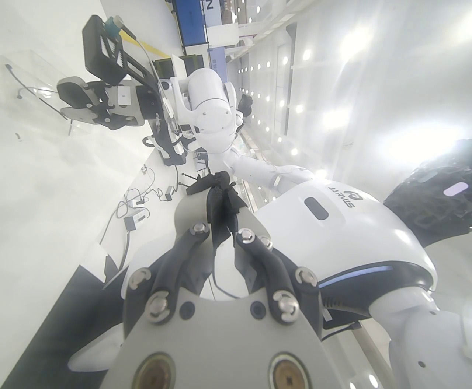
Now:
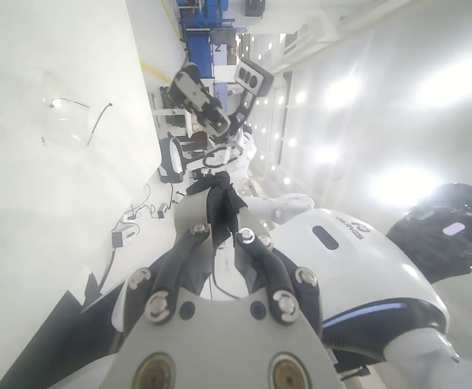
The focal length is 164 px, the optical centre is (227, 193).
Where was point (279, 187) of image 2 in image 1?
[287, 159]
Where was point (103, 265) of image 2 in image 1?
[121, 247]
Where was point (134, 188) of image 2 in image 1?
[128, 174]
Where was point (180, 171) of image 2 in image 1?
[182, 152]
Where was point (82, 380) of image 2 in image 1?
[105, 341]
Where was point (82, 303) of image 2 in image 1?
[103, 281]
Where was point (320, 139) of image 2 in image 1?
[329, 102]
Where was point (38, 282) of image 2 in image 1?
[44, 267]
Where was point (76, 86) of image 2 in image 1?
[43, 72]
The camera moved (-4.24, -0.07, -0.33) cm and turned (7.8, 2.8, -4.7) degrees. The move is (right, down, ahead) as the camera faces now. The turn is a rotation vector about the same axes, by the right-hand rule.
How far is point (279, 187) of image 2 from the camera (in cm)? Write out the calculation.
Match in image 1: (287, 159)
Lens distortion: small
Without the rotation = (287, 159) rotated by (-7.8, -2.8, 4.7) degrees = (279, 187)
Disparity in x = 279 − 279 = 0 px, too small to triangulate
Depth ≈ 584.7 cm
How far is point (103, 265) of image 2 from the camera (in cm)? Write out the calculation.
Match in image 1: (121, 247)
Lens distortion: small
Without the rotation = (121, 247) rotated by (-7.8, -2.8, 4.7) degrees = (98, 265)
Disparity in x = 98 − 103 = -5 px, too small to triangulate
Depth ≈ 124.9 cm
